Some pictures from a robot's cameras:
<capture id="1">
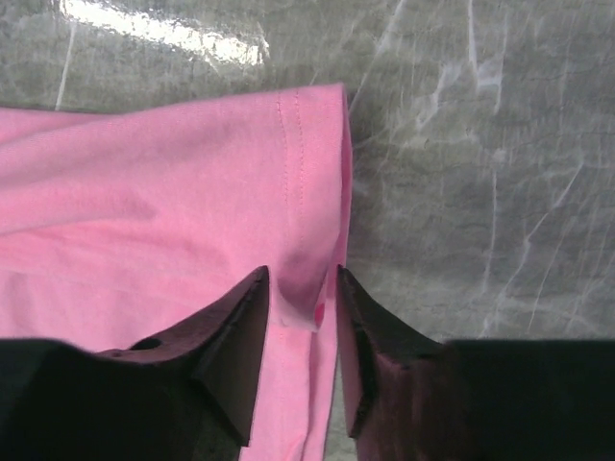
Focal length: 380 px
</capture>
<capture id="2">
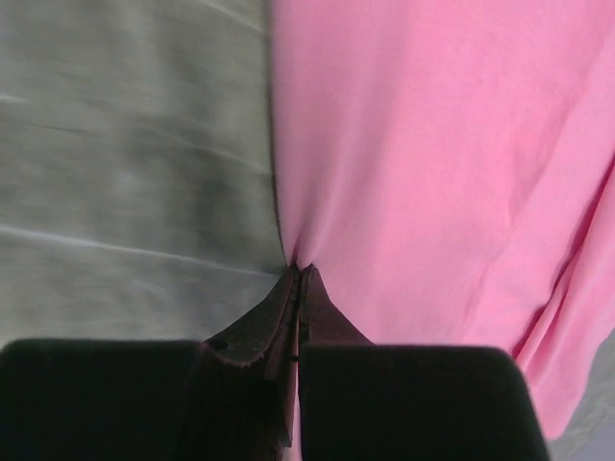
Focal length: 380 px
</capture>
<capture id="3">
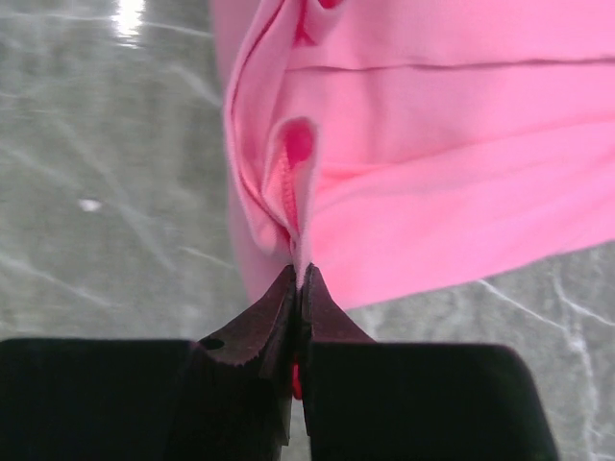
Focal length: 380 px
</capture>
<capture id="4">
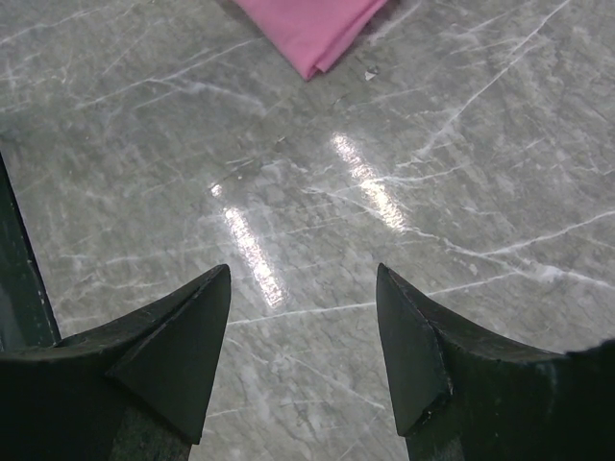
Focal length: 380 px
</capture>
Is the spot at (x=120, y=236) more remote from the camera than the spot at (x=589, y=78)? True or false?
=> true
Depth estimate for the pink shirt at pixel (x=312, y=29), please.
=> I'd say 14.3 in.
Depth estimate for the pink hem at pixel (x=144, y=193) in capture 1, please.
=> 6.6 in, roughly.
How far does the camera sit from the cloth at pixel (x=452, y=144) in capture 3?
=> It's roughly 8.8 in from the lens.
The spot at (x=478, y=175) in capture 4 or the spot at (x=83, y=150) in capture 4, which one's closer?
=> The spot at (x=478, y=175) in capture 4, by the look of it.
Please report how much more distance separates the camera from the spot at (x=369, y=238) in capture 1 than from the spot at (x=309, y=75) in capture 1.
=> Just about 0.9 in.
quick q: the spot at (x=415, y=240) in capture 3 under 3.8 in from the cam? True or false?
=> false
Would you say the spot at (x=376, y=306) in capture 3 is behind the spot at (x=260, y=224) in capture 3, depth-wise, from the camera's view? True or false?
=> true
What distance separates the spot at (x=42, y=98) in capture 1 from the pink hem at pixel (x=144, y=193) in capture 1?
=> Straight line: 2.4 in.
